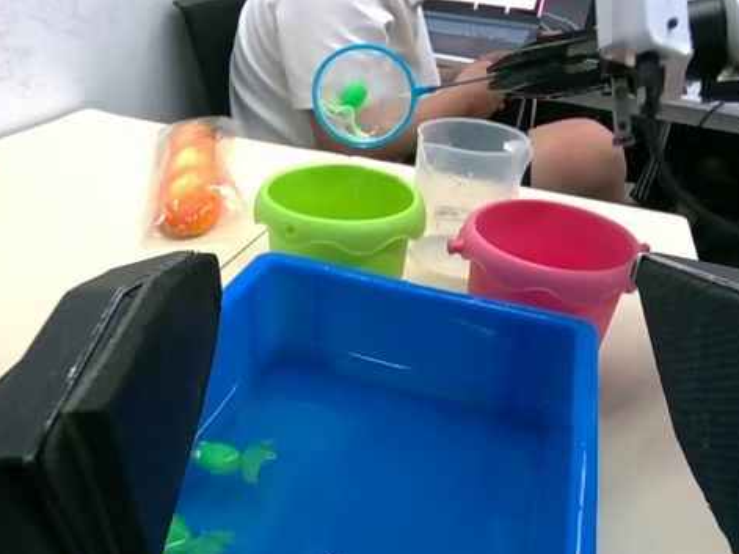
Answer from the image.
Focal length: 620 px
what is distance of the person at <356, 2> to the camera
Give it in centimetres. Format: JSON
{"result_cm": 86.5}
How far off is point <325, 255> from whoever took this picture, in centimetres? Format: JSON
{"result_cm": 36.6}
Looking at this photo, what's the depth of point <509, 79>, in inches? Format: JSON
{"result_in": 16.5}
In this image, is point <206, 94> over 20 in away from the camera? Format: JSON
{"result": true}
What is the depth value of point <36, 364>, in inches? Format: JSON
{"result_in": 2.4}
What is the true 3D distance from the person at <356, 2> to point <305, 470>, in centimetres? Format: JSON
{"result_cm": 74.2}
